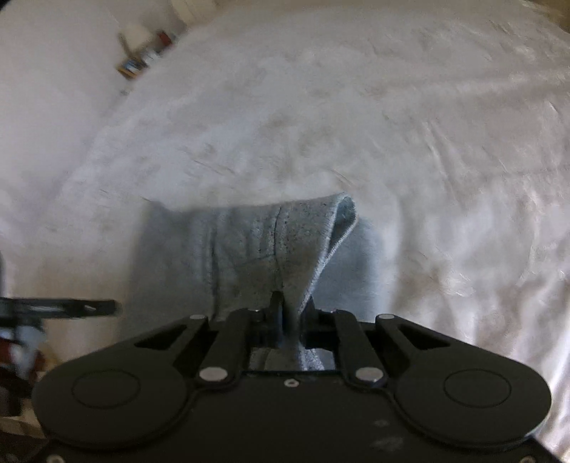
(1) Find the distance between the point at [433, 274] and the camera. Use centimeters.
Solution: 24.0
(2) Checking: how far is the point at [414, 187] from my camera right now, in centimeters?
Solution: 28.9
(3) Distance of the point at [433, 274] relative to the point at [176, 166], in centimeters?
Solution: 49.7
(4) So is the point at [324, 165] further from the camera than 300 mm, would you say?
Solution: Yes.
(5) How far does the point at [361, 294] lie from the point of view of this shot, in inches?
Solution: 10.3
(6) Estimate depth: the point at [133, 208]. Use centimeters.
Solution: 49.7
